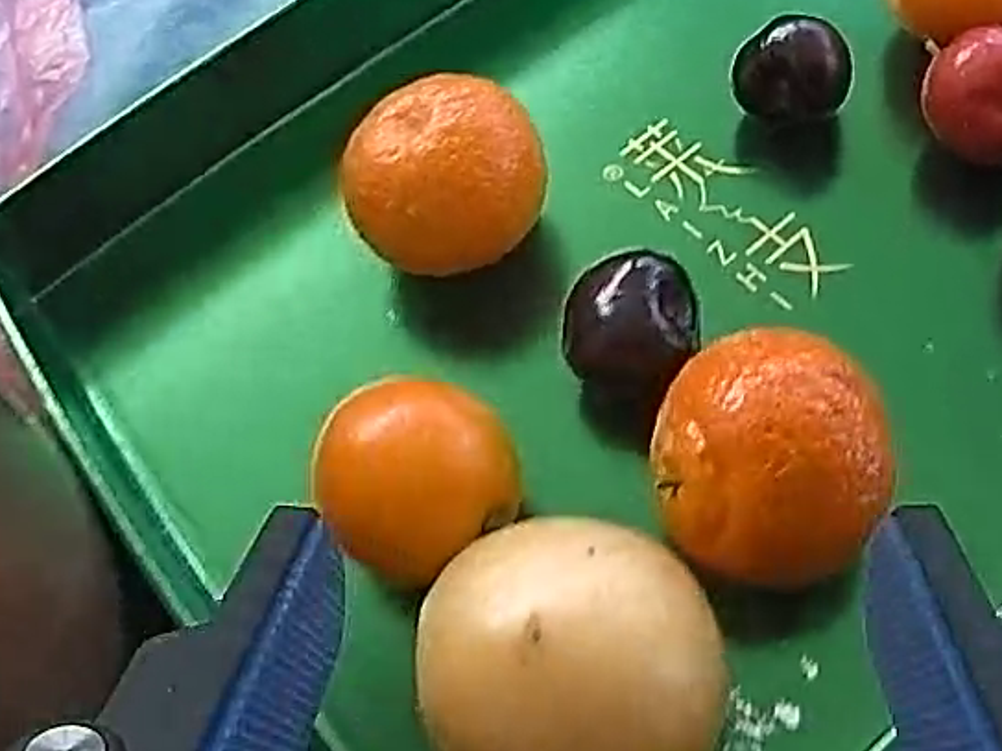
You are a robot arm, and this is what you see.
Judging by the image, how wide do you think the orange at (x=768, y=440) is (centimeters)? Roughly is fine.
4 centimeters.
The pale yellow round fruit is how far from the camera?
(1) 72 centimeters (2) 44 centimeters (3) 16 centimeters (4) 27 centimeters
(3) 16 centimeters
I'd like the distance from the camera to the orange at (x=768, y=440).
(1) 18 centimeters (2) 37 centimeters (3) 26 centimeters (4) 13 centimeters
(1) 18 centimeters
Checking: how far is the green tray from my camera right now?
(1) 18 centimeters (2) 37 centimeters (3) 26 centimeters (4) 13 centimeters
(3) 26 centimeters
